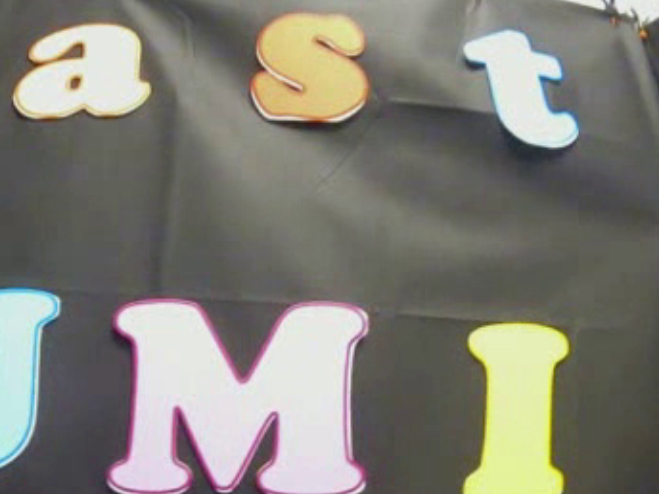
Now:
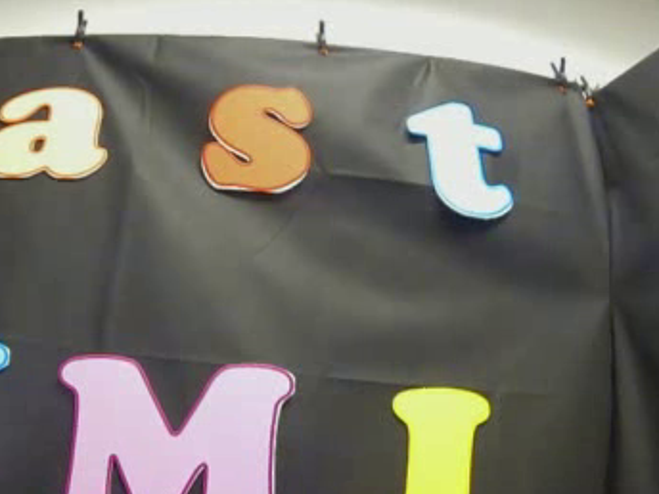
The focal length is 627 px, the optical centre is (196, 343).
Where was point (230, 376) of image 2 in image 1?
[299, 316]
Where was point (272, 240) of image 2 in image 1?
[334, 171]
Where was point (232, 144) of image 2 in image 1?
[283, 74]
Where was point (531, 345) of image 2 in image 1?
[606, 278]
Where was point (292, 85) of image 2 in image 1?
[340, 12]
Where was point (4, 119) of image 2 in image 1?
[36, 59]
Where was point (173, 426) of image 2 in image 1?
[240, 372]
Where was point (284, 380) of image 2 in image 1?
[356, 318]
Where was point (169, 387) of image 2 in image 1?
[234, 331]
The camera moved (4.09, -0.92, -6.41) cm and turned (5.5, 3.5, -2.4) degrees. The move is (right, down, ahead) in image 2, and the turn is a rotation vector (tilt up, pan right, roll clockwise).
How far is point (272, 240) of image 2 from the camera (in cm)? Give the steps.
In image 1: (334, 171)
Lens distortion: too large to triangulate
Depth by eye: about 102.2 cm
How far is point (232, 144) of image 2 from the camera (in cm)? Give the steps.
In image 1: (283, 74)
Lens distortion: too large to triangulate
Depth by eye: about 108.1 cm
